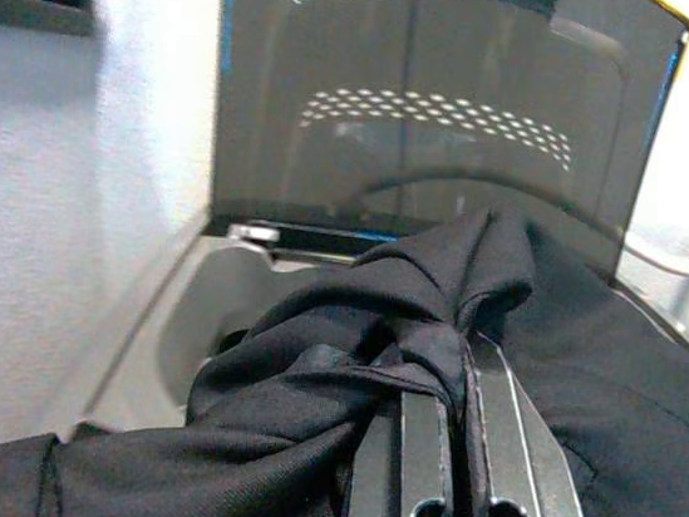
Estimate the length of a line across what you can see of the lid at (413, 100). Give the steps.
Real size ≈ 41.8 cm
Edge pixels: (221, 75), (653, 133)
Size in the image = sqrt((653 - 221)^2 + (133 - 75)^2) = 436 px
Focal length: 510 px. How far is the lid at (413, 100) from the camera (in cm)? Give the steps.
Distance = focal length * real size / size in the image = 510 * 41.8 / 436 = 48.9 cm
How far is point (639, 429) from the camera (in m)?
0.098
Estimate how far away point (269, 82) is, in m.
0.458
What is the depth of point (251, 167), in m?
0.483
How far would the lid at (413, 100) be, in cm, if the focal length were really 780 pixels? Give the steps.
Distance = focal length * real size / size in the image = 780 * 41.8 / 436 = 74.8 cm
